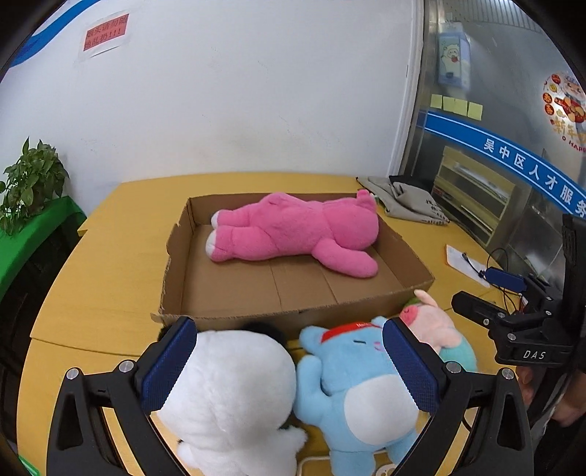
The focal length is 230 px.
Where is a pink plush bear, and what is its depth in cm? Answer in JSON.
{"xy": [297, 231], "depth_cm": 42.0}
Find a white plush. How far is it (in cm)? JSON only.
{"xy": [227, 395], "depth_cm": 15.2}
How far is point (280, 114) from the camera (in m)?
0.79
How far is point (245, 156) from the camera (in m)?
0.88
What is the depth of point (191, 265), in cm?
42.0
